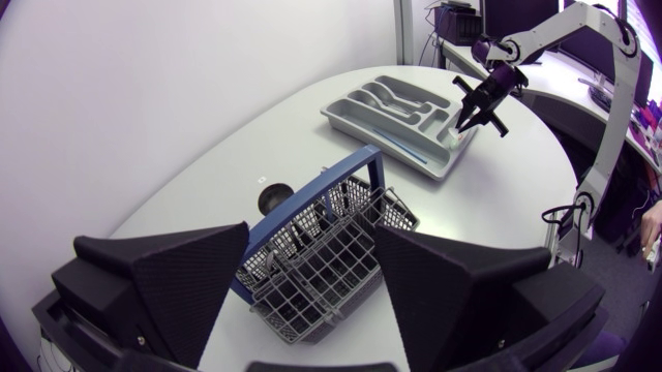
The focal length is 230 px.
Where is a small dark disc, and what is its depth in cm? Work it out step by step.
Position in the image: (275, 193)
Opposite edges: (258, 208), (287, 184)
Size in pixels = √((287 - 258)² + (208 - 184)²) = 38 px
Actual size ≈ 4.1 cm
Depth = focal length × actual size / size in pixels = 230 × 4.1 / 38 = 24.8 cm
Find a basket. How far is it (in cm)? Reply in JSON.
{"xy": [331, 233], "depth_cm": 28.0}
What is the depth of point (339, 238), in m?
0.28
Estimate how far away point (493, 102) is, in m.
0.35
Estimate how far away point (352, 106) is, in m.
0.63
